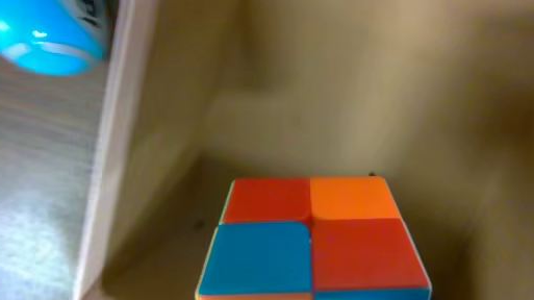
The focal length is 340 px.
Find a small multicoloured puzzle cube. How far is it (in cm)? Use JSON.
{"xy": [314, 292], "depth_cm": 7.0}
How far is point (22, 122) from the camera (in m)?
0.23
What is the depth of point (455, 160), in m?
0.21
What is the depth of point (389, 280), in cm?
7.1
